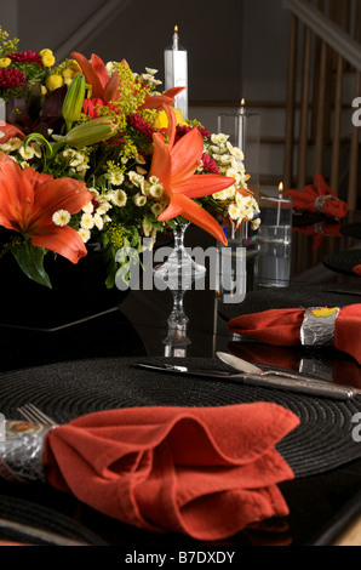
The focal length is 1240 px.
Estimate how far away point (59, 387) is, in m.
1.153
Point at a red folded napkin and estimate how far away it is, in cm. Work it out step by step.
Location: (175, 466)
Endpoints: (44, 463), (291, 471)
Apparent span = √((291 − 44)² + (471 − 463)²) = 247 px
Actual span ≈ 18.9 cm
Depth = focal length × actual span ÷ apparent span = 1240 × 18.9 ÷ 247 = 94.9 cm
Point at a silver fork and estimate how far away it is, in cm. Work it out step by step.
Location: (35, 415)
Endpoints: (18, 408), (57, 425)
Apparent span = √((57 − 18)² + (425 − 408)²) = 43 px
Actual span ≈ 3.7 cm
Depth = focal length × actual span ÷ apparent span = 1240 × 3.7 ÷ 43 = 106.7 cm
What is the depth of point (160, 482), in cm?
93.1
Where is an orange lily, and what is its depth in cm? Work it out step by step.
Location: (185, 178)
Endpoints: (165, 106), (224, 244)
Apparent span = √((224 − 165)² + (244 − 106)²) = 150 px
Actual span ≈ 16.6 cm
Depth = focal length × actual span ÷ apparent span = 1240 × 16.6 ÷ 150 = 137.2 cm
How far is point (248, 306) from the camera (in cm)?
153.2
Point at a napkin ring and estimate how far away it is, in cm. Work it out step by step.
Location: (319, 326)
Endpoints: (309, 345), (327, 308)
Apparent span = √((327 − 309)² + (345 − 308)²) = 41 px
Actual span ≈ 4.5 cm
Depth = focal length × actual span ÷ apparent span = 1240 × 4.5 ÷ 41 = 136.1 cm
